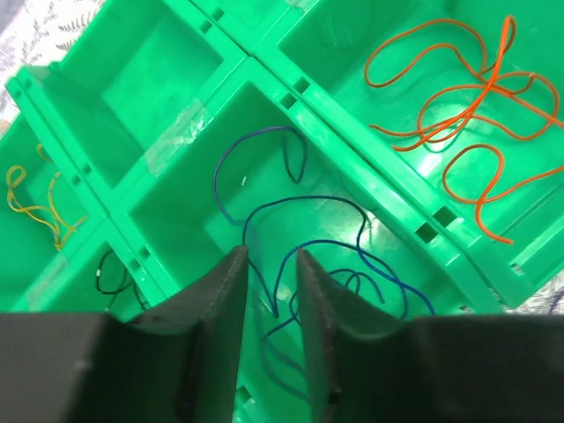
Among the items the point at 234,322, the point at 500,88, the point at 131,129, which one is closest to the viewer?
the point at 234,322

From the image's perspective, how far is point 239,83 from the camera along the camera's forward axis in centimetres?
18.0

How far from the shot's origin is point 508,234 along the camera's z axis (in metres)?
0.186

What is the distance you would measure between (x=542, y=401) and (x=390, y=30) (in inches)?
9.66

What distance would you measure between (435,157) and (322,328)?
7.09 inches

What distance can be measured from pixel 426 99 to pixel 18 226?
33.7 centimetres

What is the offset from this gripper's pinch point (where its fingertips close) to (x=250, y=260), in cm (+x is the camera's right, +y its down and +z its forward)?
(-1.6, 1.5, 9.9)

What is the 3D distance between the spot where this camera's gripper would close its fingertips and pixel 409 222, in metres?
0.060

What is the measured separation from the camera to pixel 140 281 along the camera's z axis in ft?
0.616

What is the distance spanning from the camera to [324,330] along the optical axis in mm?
68

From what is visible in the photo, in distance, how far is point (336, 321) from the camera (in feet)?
0.234

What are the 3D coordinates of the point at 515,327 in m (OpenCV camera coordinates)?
(0.024, 0.011, 0.033)

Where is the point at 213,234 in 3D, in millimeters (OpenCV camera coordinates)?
(-46, 15, 260)

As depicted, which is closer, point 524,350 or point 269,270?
point 524,350

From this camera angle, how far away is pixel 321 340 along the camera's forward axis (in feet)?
0.227

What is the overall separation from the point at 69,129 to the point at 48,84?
0.058 meters

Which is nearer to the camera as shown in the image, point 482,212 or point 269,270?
point 482,212

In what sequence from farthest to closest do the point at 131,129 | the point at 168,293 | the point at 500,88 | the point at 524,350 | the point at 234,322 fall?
1. the point at 131,129
2. the point at 500,88
3. the point at 168,293
4. the point at 234,322
5. the point at 524,350

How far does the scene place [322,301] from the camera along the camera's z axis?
87 mm

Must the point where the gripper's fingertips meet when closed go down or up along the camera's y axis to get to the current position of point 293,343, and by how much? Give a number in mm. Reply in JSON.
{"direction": "down", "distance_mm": 66}

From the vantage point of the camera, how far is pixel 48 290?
0.687ft

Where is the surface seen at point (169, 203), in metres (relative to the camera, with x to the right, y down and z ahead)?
(-0.065, -0.007, 0.212)

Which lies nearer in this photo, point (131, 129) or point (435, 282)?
point (435, 282)

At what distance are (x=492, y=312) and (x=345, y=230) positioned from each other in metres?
0.093

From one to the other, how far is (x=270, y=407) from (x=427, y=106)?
0.196 meters

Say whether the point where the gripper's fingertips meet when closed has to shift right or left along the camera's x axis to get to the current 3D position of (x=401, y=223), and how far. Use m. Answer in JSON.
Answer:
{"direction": "right", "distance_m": 0.055}

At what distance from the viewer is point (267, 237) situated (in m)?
0.246
